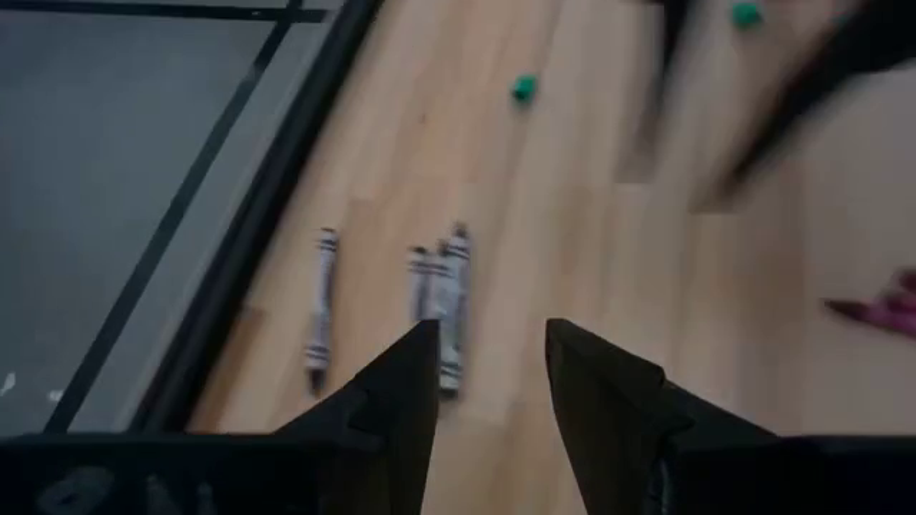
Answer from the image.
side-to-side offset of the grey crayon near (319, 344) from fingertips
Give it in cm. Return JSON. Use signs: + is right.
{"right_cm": -8.1}
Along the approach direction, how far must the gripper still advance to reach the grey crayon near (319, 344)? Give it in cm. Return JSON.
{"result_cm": 10.7}
